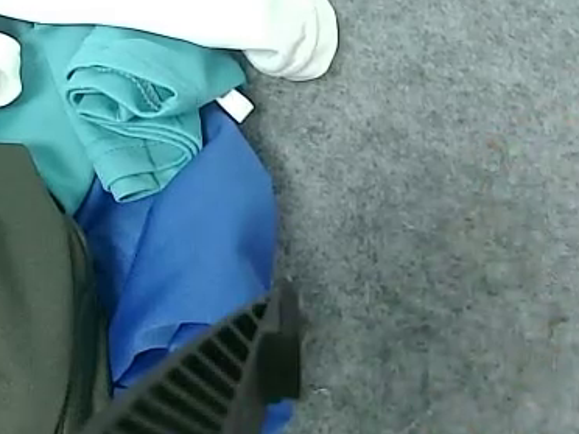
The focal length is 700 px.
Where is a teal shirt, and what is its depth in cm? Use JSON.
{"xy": [109, 103], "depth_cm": 26.5}
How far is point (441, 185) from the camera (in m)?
0.350
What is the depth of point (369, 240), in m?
0.332
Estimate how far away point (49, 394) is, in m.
0.216
